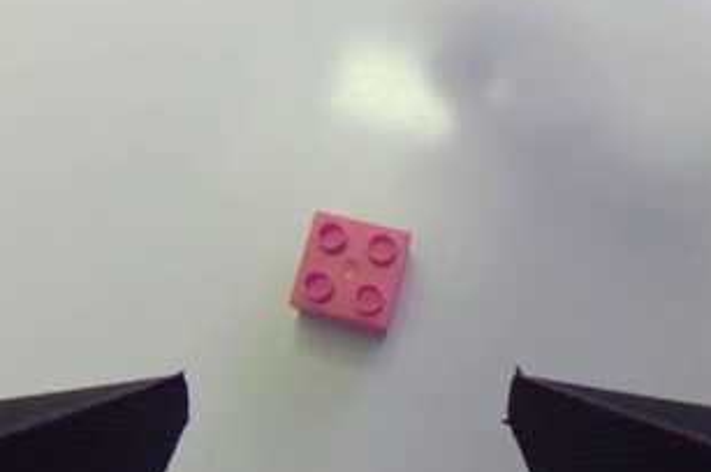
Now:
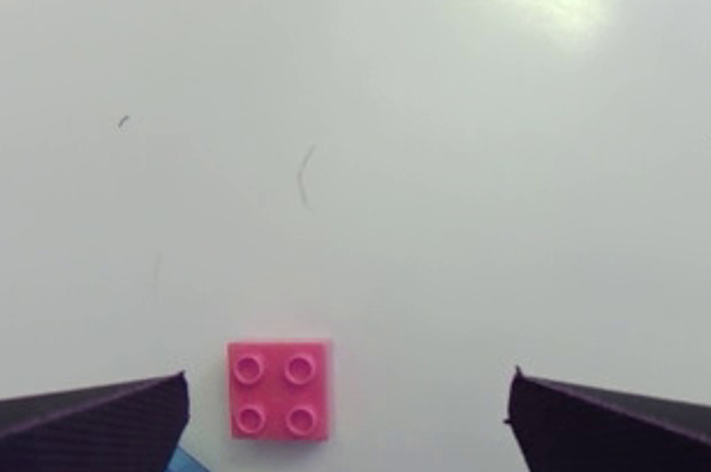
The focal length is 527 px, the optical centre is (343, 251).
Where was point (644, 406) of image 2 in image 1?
on the gripper
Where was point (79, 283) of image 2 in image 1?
out of view
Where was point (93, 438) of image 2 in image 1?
on the gripper
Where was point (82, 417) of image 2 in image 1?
on the gripper
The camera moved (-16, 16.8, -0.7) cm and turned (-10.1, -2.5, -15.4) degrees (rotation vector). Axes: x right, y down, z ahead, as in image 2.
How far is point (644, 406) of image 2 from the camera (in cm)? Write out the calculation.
Match in image 1: it moves with the camera, so can't triangulate
Estimated depth: about 6.9 cm
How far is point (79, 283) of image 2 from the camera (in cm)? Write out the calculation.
Match in image 1: out of view, so can't triangulate
Estimated depth: about 18.8 cm
